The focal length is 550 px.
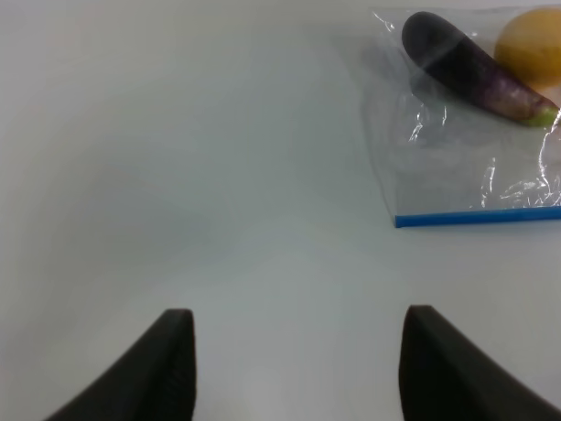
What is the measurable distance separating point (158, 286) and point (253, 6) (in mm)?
308

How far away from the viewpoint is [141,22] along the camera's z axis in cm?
51.6

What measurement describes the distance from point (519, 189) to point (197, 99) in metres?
0.259

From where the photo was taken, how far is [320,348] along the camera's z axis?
33.4 cm

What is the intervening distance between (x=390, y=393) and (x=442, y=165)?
0.185 m

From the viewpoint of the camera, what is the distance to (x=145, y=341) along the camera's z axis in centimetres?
10.1

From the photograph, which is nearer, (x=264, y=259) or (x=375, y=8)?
(x=264, y=259)

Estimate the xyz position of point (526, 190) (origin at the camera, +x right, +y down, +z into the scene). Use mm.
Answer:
(181, -15, 411)

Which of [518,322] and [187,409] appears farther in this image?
[518,322]

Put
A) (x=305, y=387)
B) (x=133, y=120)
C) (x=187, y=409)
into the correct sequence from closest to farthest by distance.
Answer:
1. (x=187, y=409)
2. (x=305, y=387)
3. (x=133, y=120)

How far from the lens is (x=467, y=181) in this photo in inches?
16.36

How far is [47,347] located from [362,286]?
7.69 inches

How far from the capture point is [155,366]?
9.5 cm

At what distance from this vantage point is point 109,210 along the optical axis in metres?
0.390

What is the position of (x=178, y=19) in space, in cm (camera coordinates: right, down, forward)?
(-9.5, -17.7, 52.0)

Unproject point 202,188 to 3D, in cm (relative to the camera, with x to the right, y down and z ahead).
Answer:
(-5.6, -1.6, 40.3)

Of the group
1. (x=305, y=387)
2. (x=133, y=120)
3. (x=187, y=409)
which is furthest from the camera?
(x=133, y=120)

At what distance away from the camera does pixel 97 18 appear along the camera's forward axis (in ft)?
1.696

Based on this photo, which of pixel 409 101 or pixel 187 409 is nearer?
pixel 187 409

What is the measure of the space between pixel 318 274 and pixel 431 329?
25.4 centimetres

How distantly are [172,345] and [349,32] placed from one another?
46.3cm

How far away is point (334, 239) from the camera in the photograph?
15.01 inches

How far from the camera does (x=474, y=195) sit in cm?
40.8
